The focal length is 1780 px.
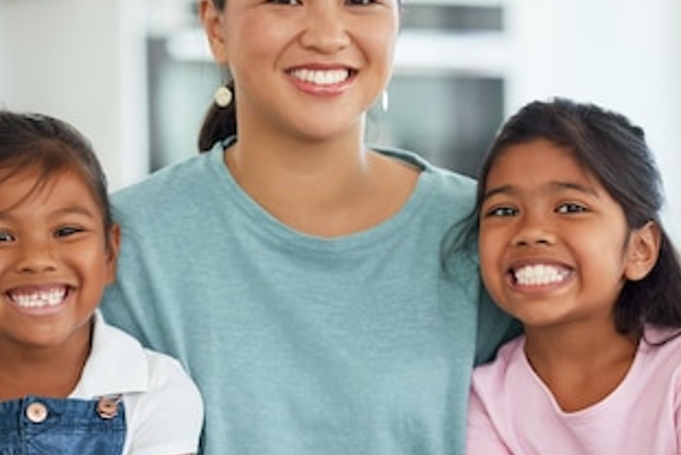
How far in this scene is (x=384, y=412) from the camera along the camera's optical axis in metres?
1.90

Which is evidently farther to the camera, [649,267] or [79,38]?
[79,38]

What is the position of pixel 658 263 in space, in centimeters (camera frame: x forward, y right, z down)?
(201, 36, 4)

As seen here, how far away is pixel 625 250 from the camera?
1958 mm

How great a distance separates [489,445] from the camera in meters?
1.91

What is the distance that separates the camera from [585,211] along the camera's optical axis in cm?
194

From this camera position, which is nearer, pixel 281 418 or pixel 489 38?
pixel 281 418

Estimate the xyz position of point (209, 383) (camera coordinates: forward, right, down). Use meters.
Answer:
(1.90, -0.14, 0.17)

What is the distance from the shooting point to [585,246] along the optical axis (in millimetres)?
1917

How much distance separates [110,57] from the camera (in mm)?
5070

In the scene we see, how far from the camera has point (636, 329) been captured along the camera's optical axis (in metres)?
1.99

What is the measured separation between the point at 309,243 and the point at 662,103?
4.35 m

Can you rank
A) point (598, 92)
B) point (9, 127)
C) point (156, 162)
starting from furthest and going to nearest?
1. point (598, 92)
2. point (156, 162)
3. point (9, 127)

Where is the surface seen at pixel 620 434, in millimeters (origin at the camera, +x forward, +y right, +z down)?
(1899, 299, 221)

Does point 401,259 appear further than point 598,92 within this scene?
No

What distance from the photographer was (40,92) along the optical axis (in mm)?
5373

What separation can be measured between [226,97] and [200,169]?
0.53 feet

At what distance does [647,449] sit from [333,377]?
13.4 inches

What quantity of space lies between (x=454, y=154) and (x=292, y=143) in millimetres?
3647

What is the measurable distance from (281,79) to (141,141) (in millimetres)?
3179

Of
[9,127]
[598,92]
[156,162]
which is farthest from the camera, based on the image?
[598,92]

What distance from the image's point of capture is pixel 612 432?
1.90 meters

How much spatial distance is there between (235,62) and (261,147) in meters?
0.10
